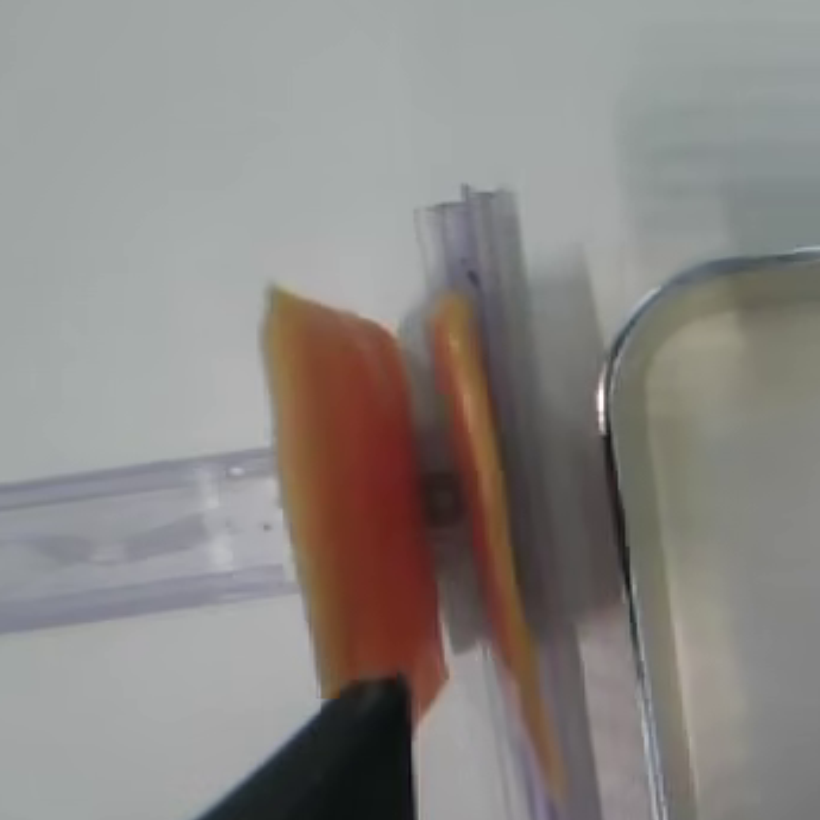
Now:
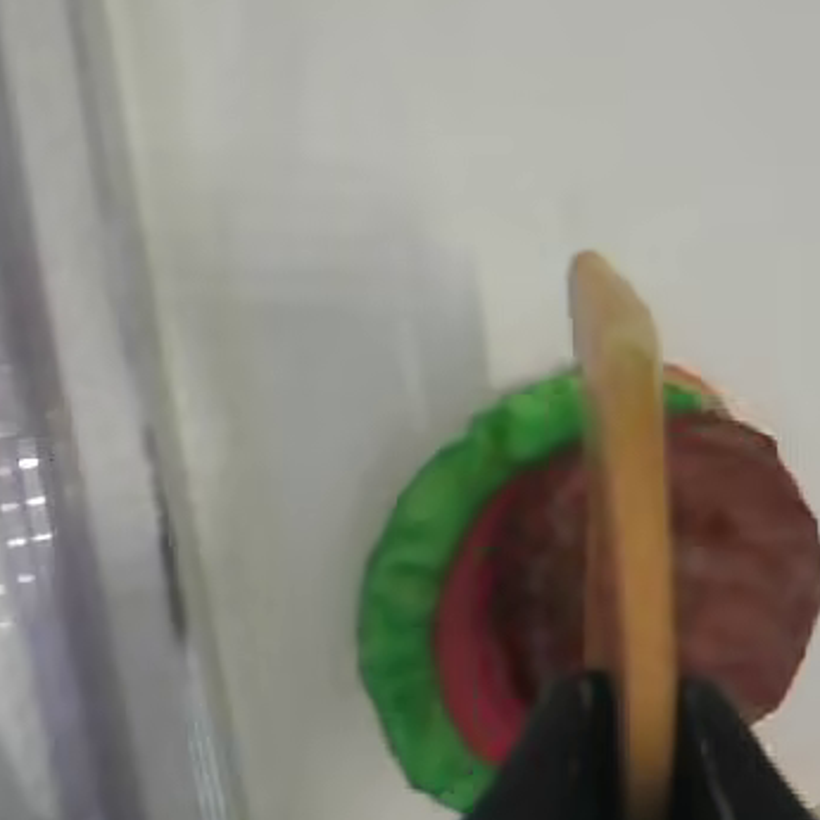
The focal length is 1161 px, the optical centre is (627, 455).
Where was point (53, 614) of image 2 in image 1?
out of view
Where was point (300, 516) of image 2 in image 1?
out of view
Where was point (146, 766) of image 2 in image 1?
out of view
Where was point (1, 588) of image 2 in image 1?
out of view
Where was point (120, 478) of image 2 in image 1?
out of view
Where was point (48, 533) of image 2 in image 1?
out of view
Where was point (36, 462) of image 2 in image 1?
out of view
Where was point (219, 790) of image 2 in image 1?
out of view
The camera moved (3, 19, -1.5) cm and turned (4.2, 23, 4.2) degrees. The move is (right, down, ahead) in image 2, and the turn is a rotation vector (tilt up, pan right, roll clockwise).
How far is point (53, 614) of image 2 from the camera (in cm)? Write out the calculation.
Same point in image 1: out of view, so can't triangulate
Depth ≈ 26.8 cm
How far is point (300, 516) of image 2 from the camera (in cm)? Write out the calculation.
Same point in image 1: out of view, so can't triangulate
Depth ≈ 29.3 cm
